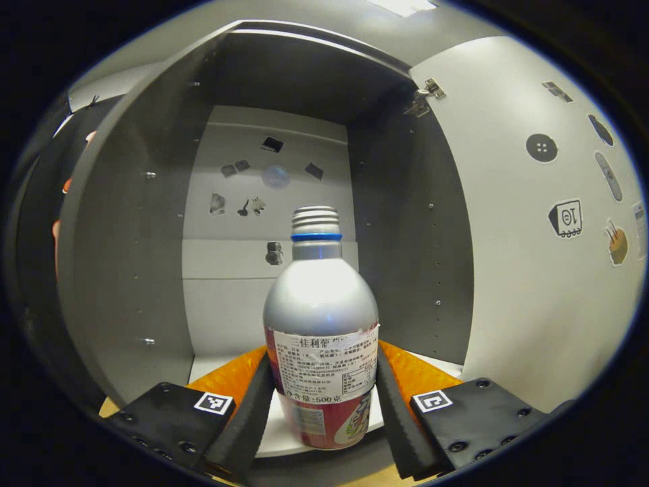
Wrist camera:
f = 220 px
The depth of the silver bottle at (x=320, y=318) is 3.5 inches.
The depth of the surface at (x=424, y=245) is 12.2 inches.
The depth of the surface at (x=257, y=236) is 15.1 inches.
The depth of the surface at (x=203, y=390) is 2.7 inches.
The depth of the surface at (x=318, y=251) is 4.1 inches.
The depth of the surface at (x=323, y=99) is 15.7 inches.
